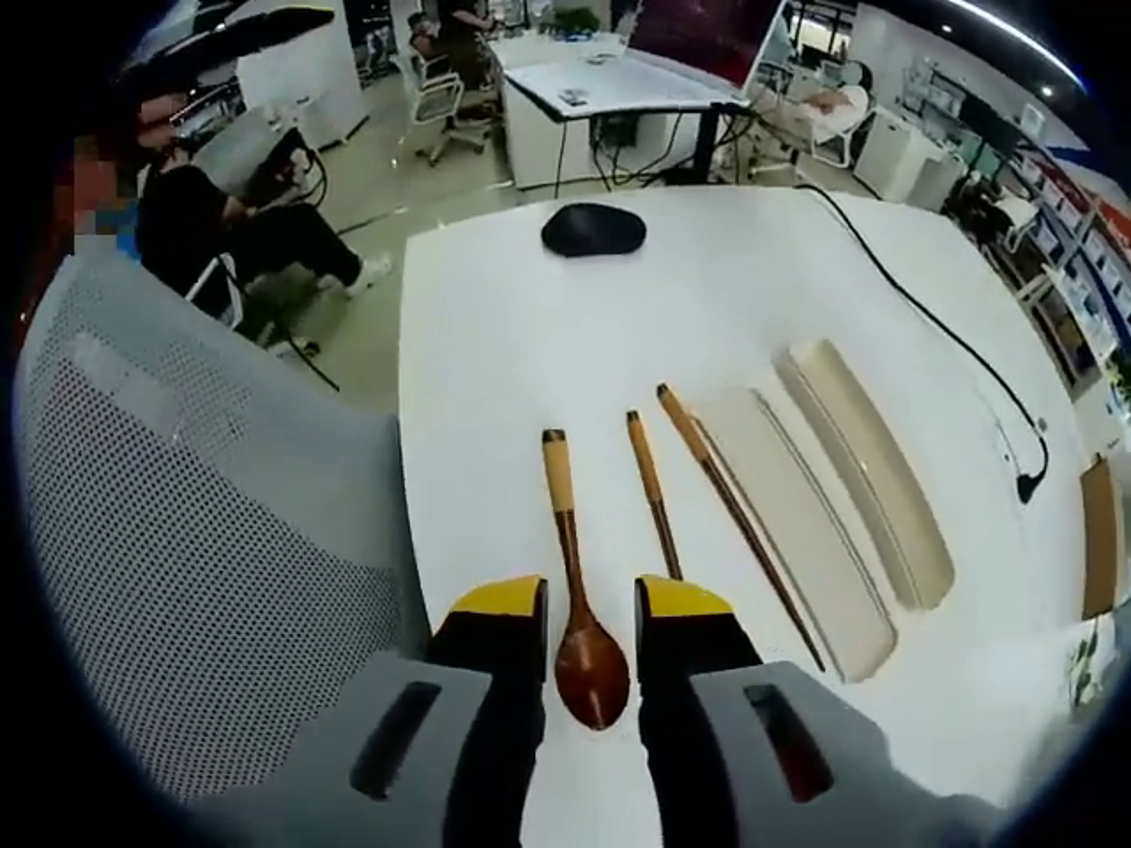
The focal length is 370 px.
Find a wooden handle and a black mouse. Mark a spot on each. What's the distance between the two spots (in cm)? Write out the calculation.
Wooden handle: at (555, 449), depth: about 24.0 cm
Black mouse: at (584, 228), depth: about 32.1 cm
Offset in the image plane: about 19.7 cm
Depth offset = 32.1 - 24.0 = 8.1 cm
Straight-line distance = sqrt(offset in the image plane^2 + depth offset^2) = sqrt(19.7^2 + 8.1^2) = 21.3 cm
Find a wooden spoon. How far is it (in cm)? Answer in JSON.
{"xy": [591, 670], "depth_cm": 15.9}
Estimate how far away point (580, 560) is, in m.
0.209
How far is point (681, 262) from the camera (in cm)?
33.0
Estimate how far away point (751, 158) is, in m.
1.898
